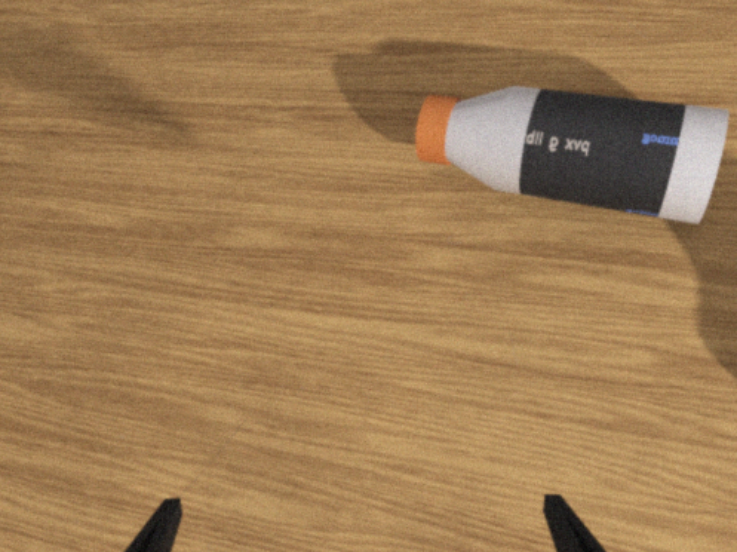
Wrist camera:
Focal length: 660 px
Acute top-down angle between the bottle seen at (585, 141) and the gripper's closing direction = 21 degrees
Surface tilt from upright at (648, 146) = 66 degrees
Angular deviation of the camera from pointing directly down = 29 degrees
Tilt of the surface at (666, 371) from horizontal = 0 degrees
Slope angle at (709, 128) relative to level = 3 degrees
